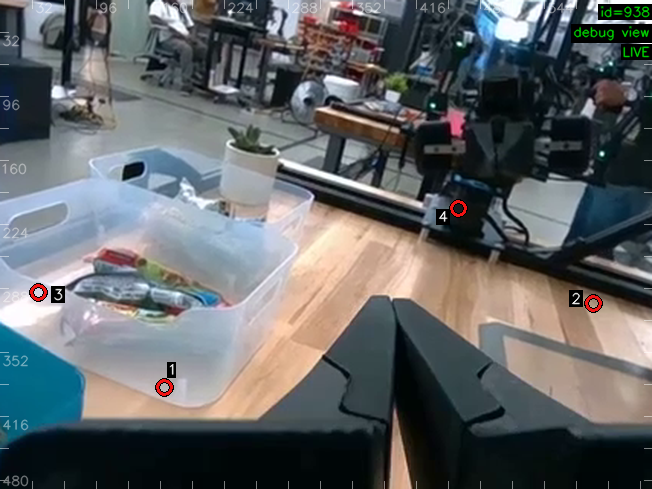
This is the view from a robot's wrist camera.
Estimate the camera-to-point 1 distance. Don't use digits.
Thirty-three centimetres
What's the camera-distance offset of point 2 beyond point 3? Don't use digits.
Thirty-three centimetres
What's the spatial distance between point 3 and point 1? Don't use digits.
Ten centimetres
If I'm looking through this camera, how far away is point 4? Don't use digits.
Seventy-three centimetres
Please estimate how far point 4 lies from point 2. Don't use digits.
Twenty-three centimetres
